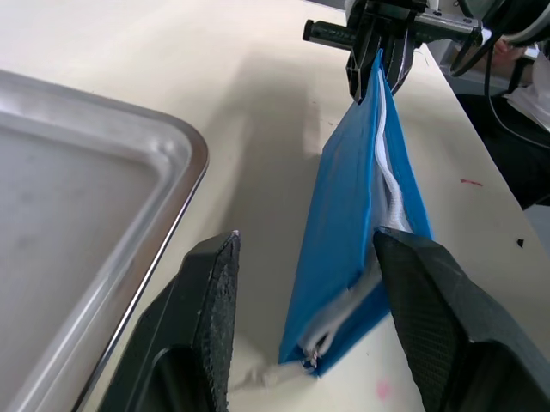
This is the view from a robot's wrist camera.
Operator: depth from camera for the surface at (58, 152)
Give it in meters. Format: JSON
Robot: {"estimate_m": 0.225}
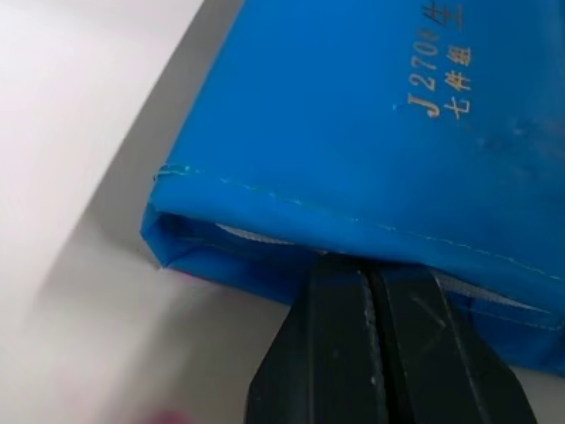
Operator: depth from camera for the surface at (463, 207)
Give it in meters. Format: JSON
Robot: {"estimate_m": 0.091}
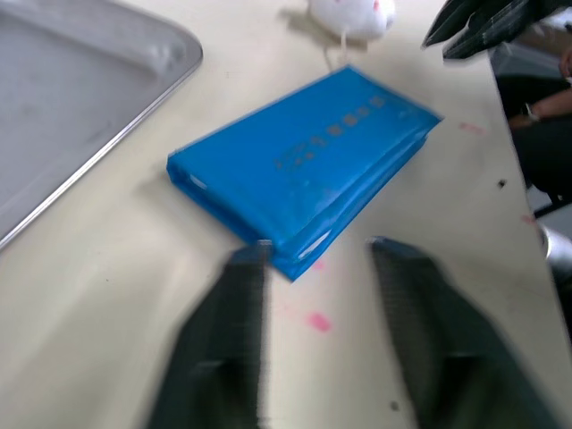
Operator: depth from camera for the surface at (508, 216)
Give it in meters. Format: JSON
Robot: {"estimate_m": 0.223}
